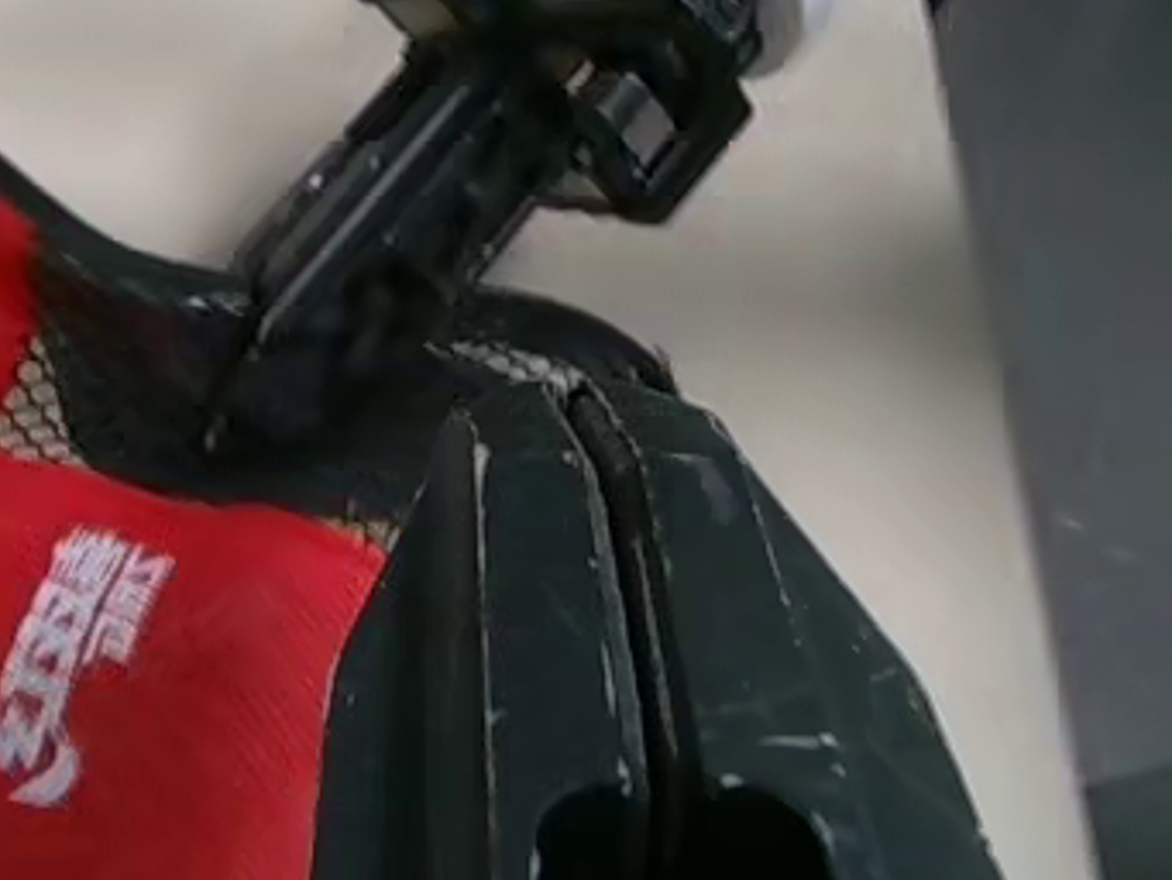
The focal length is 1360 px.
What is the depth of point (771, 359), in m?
0.276
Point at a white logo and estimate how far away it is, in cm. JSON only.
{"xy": [97, 589], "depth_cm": 18.4}
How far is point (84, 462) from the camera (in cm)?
21.0
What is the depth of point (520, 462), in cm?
7.9
